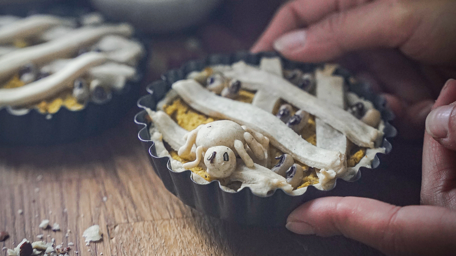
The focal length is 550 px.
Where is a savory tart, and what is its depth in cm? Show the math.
Location: (267, 127)
Endpoints: (150, 120), (382, 132)
Span in the image = √((382 - 150)² + (132 - 120)²) = 232 px
Actual span ≈ 10.2 cm
Depth = focal length × actual span / span in the image = 550 × 10.2 / 232 = 24.2 cm
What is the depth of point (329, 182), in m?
0.219
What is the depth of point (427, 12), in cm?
27.0
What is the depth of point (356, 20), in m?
0.285
